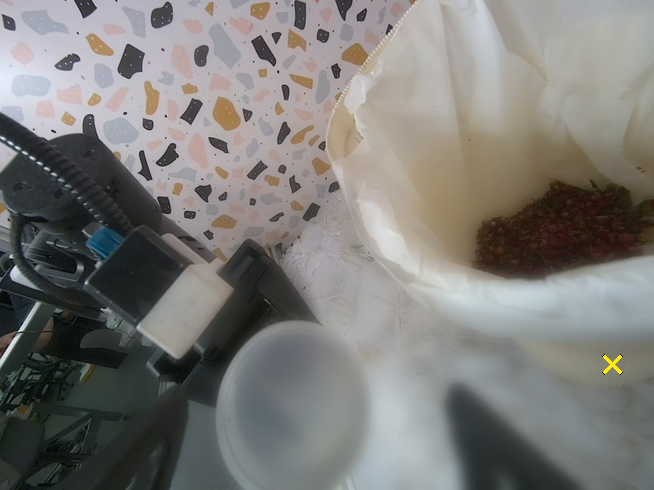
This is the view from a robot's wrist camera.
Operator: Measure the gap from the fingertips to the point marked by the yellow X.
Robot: 24.0 cm
